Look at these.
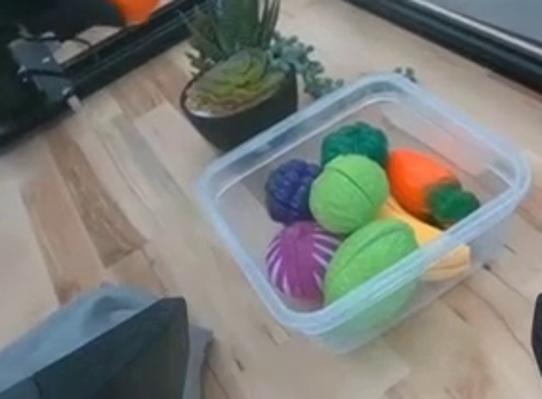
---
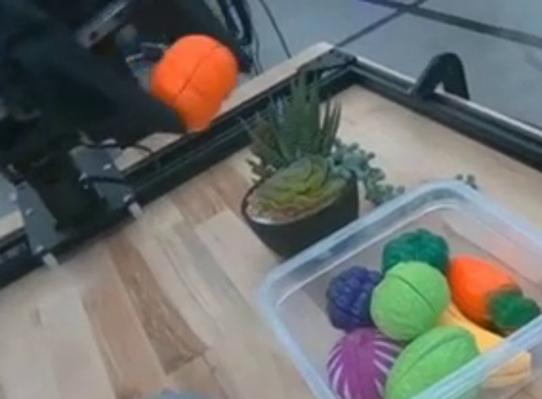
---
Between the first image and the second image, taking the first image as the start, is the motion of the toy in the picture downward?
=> yes
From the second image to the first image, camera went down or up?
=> down
